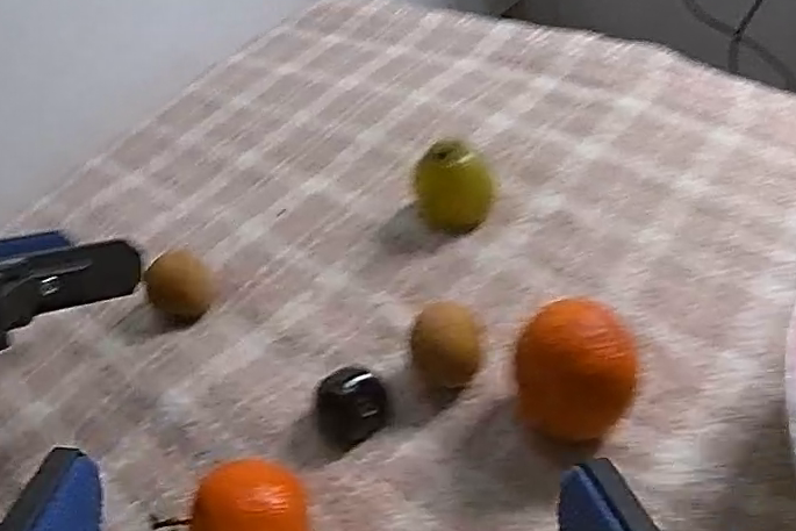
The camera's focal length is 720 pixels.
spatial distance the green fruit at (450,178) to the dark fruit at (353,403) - 10.1 centimetres
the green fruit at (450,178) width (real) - 3.1 centimetres
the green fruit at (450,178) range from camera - 26.8 centimetres
